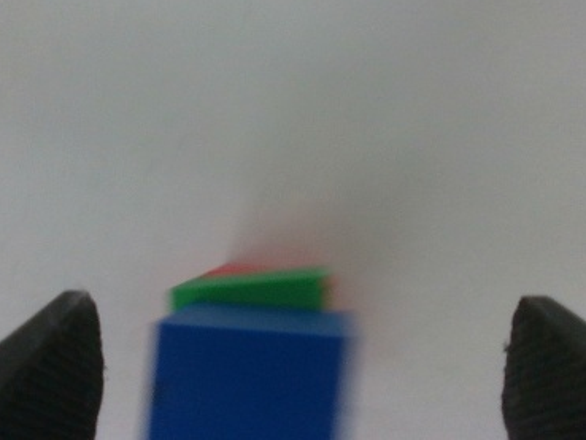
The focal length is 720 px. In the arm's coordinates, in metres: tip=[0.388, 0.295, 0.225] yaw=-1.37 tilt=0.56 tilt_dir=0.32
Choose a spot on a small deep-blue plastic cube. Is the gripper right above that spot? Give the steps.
Small deep-blue plastic cube: at (250, 361)
Where the gripper would land: (313, 321)
Error right in the image ~ -0.017 m
Error up in the image ~ -0.009 m
Image right, in the arm's axes = (cos(yaw), sin(yaw)) = (cos(-1.37), sin(-1.37)) = (0.199, -0.980)
Image up, in the arm's axes = (-sin(yaw), cos(yaw)) = (0.980, 0.199)
Move = error right * image right + error up * image up = -0.017 * (0.199, -0.980) + (-0.009) * (0.980, 0.199) = (-0.012, 0.015) m
Goal = tip + move = (0.388, 0.295) + (-0.012, 0.015) = (0.376, 0.310) m
Distance to move = sqrt((-0.012)**2 + 0.015**2) = 0.019 m
Lined up (within 0.02 m)? 0.019 < 0.02, so yes
